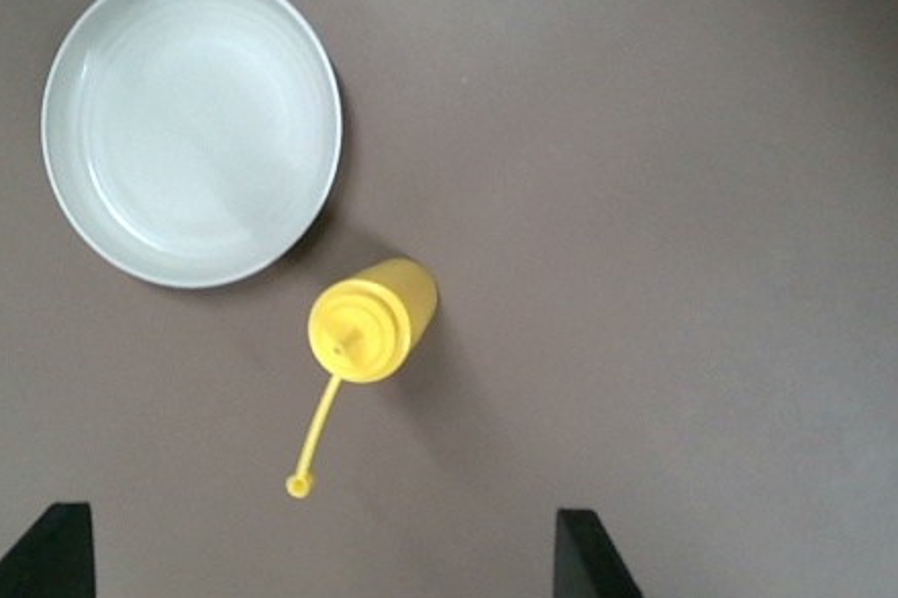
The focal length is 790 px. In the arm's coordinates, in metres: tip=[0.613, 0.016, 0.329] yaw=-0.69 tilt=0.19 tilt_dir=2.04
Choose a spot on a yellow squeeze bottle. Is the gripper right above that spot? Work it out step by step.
Yellow squeeze bottle: pixel (370, 317)
Where the gripper would land: (455, 312)
Gap right in the picture ≈ -0.025 m
Gap up in the picture ≈ 0.018 m
Picture right, in the arm's axes = (cos(yaw), sin(yaw)) = (cos(-0.69), sin(-0.69)) = (0.771, -0.637)
Picture up, in the arm's axes = (-sin(yaw), cos(yaw)) = (0.637, 0.771)
Move = gap right × picture right + gap up × picture up = -0.025 × (0.771, -0.637) + 0.018 × (0.637, 0.771) = (-0.008, 0.030) m
Target = tip + move = (0.613, 0.016) + (-0.008, 0.030) = (0.605, 0.046) m
Length of the move = √((-0.008)² + 0.030²) = 0.031 m
Lined up (within 0.02 m)? 0.031 ≥ 0.02, so no
